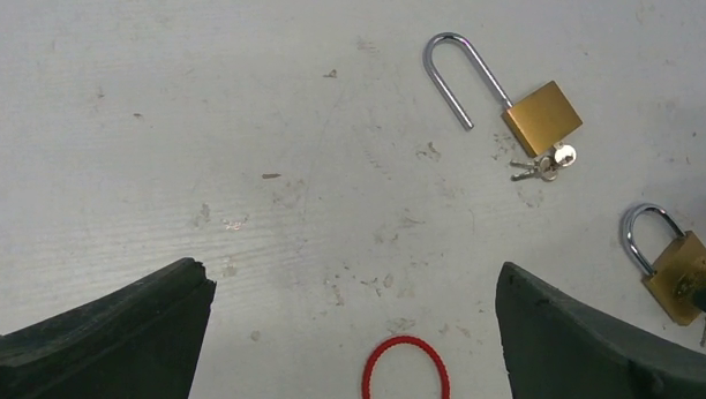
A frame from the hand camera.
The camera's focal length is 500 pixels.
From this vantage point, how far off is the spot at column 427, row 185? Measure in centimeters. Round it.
38 centimeters
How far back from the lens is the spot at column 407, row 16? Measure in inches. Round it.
16 inches
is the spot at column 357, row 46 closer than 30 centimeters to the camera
No
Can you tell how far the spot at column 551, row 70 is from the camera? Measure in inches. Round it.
17 inches
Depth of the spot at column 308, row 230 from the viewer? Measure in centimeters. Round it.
35 centimeters
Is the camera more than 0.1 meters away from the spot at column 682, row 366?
No
